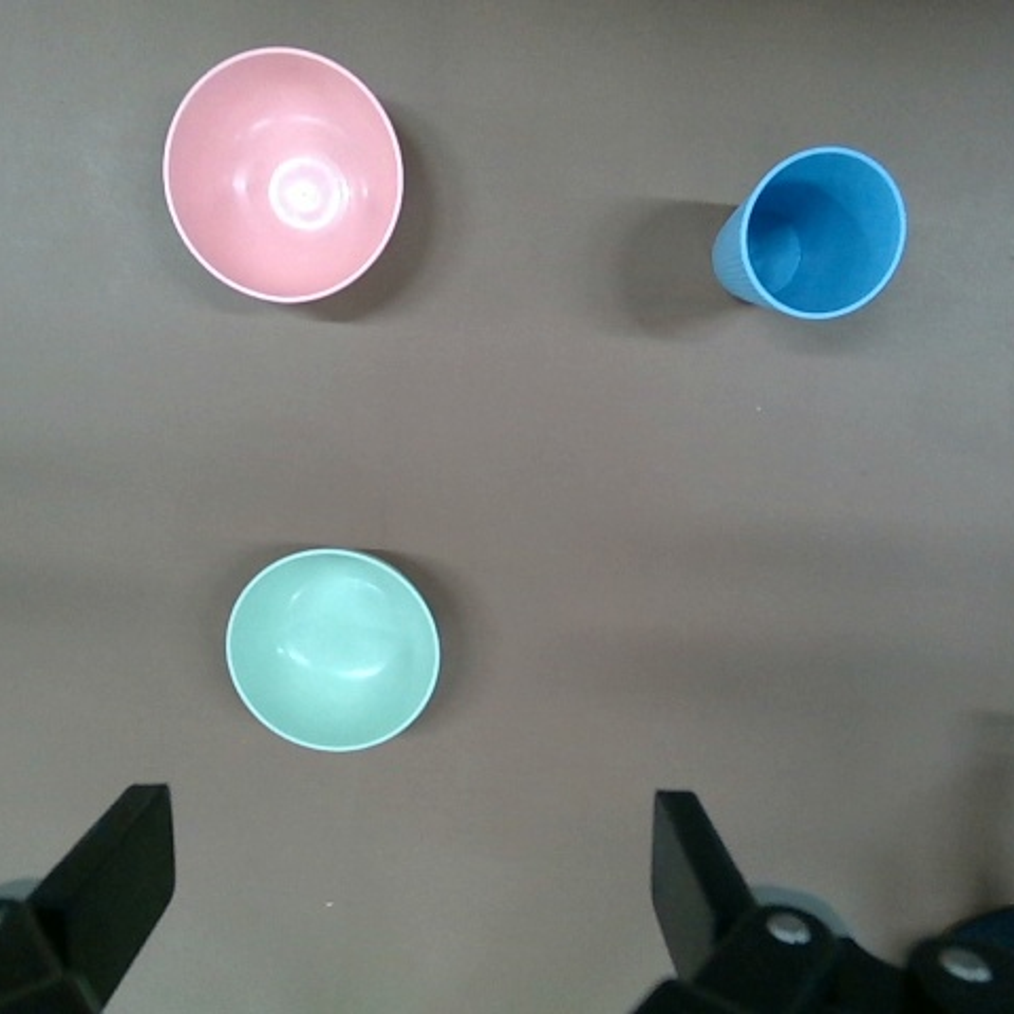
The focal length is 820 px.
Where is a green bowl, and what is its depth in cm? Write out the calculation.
Location: (332, 651)
Endpoints: (227, 650), (440, 650)
Apparent size = 440 − 227 = 213 px
Actual size ≈ 13.7 cm
Depth = focal length × actual size ÷ apparent size = 820 × 13.7 ÷ 213 = 52.7 cm
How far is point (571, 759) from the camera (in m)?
0.577
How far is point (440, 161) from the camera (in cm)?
50.2
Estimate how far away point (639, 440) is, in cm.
53.2
